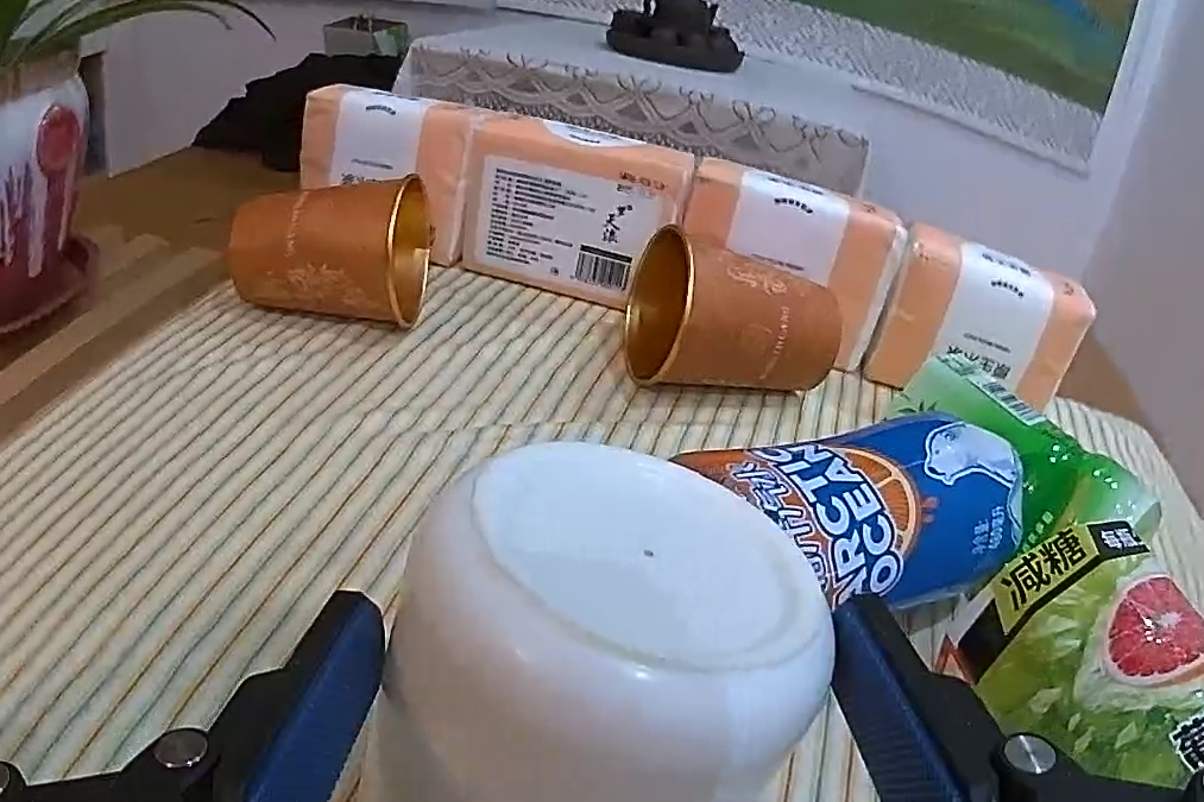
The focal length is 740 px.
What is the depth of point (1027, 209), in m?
1.511
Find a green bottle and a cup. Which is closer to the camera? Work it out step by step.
Green bottle: pixel (1071, 481), depth ~ 22.9 cm
Cup: pixel (707, 315), depth ~ 30.0 cm
Depths: 22.9 < 30.0
Answer: green bottle
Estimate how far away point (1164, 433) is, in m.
1.066
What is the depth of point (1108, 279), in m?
1.401
